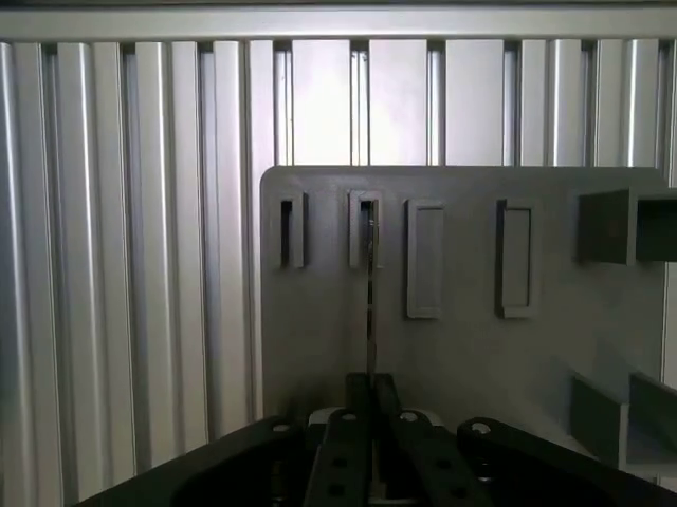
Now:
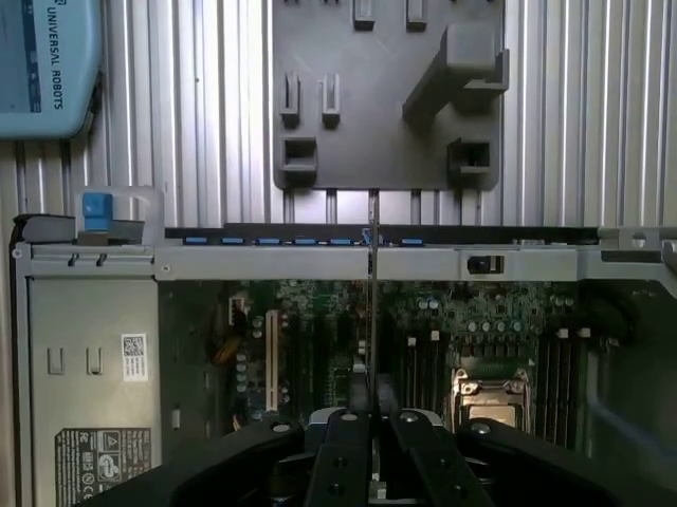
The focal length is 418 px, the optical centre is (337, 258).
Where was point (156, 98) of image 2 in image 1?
[70, 428]
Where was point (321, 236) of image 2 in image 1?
out of view
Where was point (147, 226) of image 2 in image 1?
out of view
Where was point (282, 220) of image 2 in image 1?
out of view
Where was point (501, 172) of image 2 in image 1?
out of view
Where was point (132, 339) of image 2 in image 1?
out of view
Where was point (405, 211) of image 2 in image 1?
out of view
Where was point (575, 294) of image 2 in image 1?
out of view
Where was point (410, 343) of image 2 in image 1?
out of view
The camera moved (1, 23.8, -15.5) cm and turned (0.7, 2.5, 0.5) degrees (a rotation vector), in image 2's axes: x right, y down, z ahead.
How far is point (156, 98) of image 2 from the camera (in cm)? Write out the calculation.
Same point in image 1: (70, 428)
Lens distortion: small
Without the rotation = (70, 428) rotated by (-0.7, -2.5, -0.5) degrees = (44, 442)
Disparity in y = 442 - 98 = 344 px
Pixels from centre = 442 - 258 = 184 px
Depth = (focal length × move down - pixels from centre × move ahead) / disparity = (418 × 23.8 - 184 × (-15.5)) / 344 = (9948.4 - (-2852)) / 344 = 12800.4 / 344 = 37.2 cm
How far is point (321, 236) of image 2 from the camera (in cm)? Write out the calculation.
Same point in image 1: out of view, so can't triangulate
Estimated depth ≈ 36.8 cm
